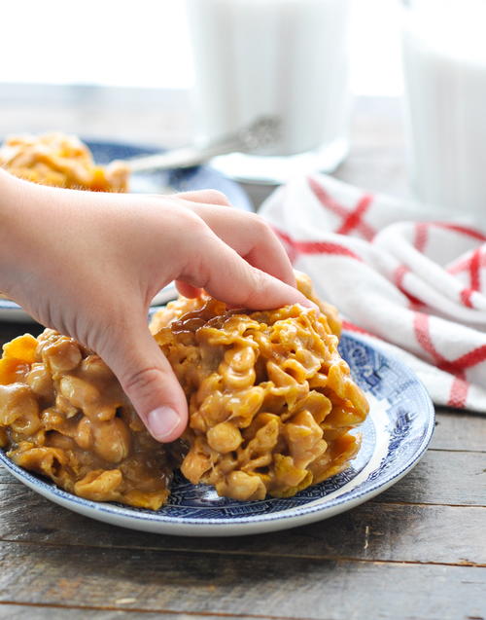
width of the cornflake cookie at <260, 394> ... 63 mm
